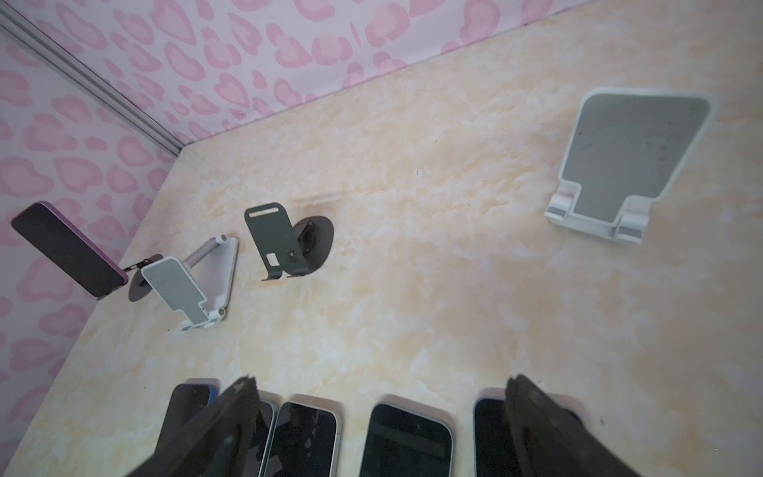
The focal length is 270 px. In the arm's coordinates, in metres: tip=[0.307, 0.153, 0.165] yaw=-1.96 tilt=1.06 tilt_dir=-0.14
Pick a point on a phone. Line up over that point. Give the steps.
Phone: pixel (409, 441)
Where the gripper would land: (456, 401)
Offset right in the image ~ -0.040 m
Offset up in the image ~ -0.025 m
Image right, in the arm's axes = (cos(yaw), sin(yaw)) = (cos(-1.96), sin(-1.96)) = (-0.379, -0.925)
Image up, in the arm's axes = (-sin(yaw), cos(yaw)) = (0.925, -0.379)
Move = offset right * image right + offset up * image up = -0.040 * (-0.379, -0.925) + (-0.025) * (0.925, -0.379) = (-0.008, 0.046) m
Target = tip + move = (0.307, 0.153) + (-0.008, 0.046) = (0.299, 0.199) m
Distance to move = sqrt((-0.008)**2 + 0.046**2) = 0.047 m
Lined up before moving (within 0.02 m)? 0.047 >= 0.02, so no
